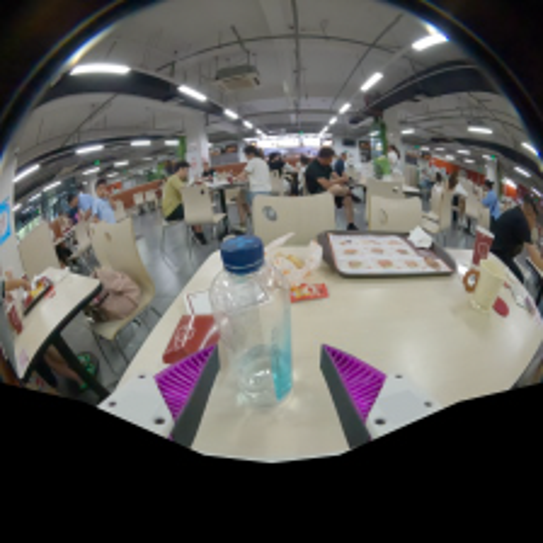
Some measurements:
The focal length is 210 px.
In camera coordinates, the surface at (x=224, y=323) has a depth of 0.160 meters.
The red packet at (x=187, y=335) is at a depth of 0.298 meters.
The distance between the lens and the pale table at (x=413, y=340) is 0.284 meters.
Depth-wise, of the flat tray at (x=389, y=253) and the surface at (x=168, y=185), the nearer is the flat tray at (x=389, y=253).
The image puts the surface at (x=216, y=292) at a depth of 0.157 meters.
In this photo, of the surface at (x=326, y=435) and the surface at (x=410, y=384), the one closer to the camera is the surface at (x=410, y=384).
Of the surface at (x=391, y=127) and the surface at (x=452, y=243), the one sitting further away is the surface at (x=391, y=127).
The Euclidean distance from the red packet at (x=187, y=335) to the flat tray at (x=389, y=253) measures 0.556 meters.
